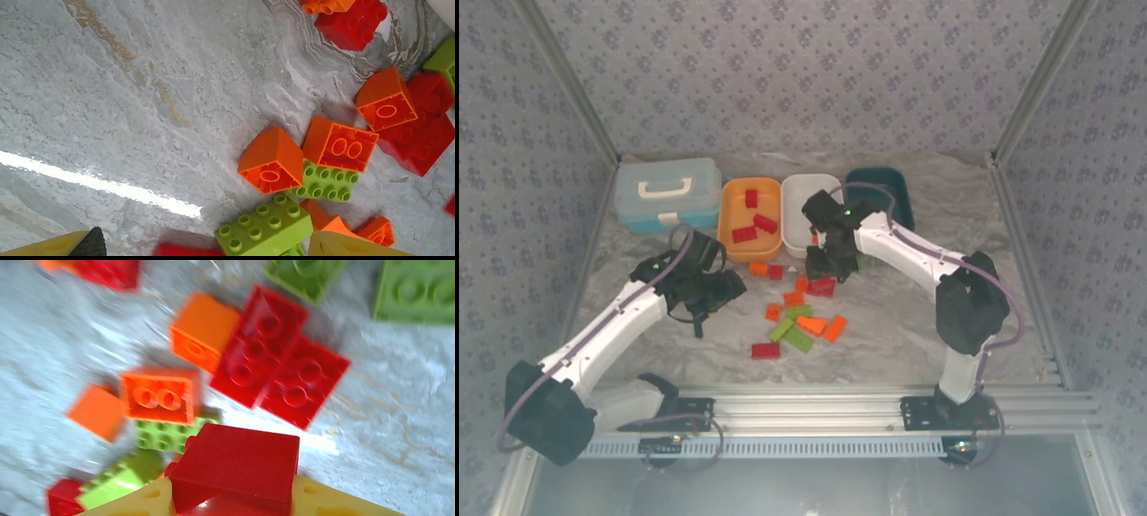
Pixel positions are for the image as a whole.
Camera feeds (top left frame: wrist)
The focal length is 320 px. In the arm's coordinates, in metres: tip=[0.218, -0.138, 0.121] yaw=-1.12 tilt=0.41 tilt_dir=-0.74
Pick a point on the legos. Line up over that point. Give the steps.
Legos: at (273, 232)
Where the gripper would land: (135, 138)
Gap right in the image ≈ 0.084 m
Gap up in the image ≈ -0.070 m
Image right, in the arm's axes = (cos(yaw), sin(yaw)) = (cos(-1.12), sin(-1.12)) = (0.436, -0.900)
Image up, in the arm's axes = (-sin(yaw), cos(yaw)) = (0.900, 0.436)
Move = gap right · image right + gap up · image up = 0.084 · (0.436, -0.900) + (-0.070) · (0.900, 0.436) = (-0.026, -0.106) m
Goal = tip + move = (0.218, -0.138) + (-0.026, -0.106) = (0.192, -0.244) m
Length of the move = √((-0.026)² + (-0.106)²) = 0.109 m
Lined up to begin with (within 0.02 m)? 0.109 ≥ 0.02, so no
